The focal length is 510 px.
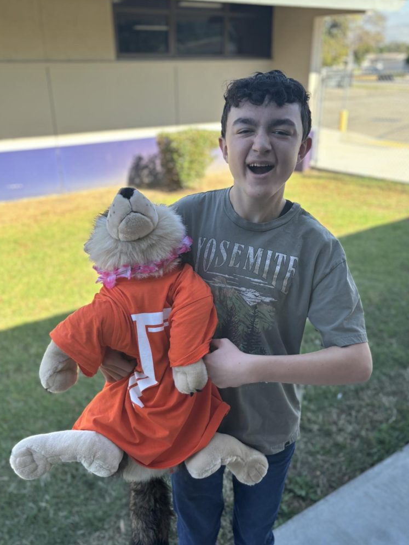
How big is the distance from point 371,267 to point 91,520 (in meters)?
3.91

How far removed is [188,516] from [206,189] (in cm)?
757

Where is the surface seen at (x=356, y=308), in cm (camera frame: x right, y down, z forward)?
(41, 10, 135)

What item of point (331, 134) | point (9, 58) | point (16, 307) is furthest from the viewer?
point (331, 134)

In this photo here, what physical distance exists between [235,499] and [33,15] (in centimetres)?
774

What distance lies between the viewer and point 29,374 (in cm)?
353

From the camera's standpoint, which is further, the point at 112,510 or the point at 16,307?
the point at 16,307

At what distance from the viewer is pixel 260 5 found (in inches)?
396

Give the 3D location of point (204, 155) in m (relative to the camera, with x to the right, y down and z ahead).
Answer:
(0.00, -1.98, 8.64)

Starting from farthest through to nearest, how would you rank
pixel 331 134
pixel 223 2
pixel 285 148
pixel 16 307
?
pixel 331 134 → pixel 223 2 → pixel 16 307 → pixel 285 148

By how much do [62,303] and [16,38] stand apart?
15.8ft

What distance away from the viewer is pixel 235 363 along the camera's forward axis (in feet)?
4.24

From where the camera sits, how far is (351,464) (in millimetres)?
2704

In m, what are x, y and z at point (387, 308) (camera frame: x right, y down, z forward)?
(1.60, 0.32, 4.40)

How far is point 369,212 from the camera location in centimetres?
740

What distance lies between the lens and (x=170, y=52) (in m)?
9.10

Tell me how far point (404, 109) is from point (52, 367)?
2590cm

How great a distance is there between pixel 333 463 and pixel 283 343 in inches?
60.9

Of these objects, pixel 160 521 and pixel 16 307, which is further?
pixel 16 307

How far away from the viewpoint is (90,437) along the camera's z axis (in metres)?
1.30

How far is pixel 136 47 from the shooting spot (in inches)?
343

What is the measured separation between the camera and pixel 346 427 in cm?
298
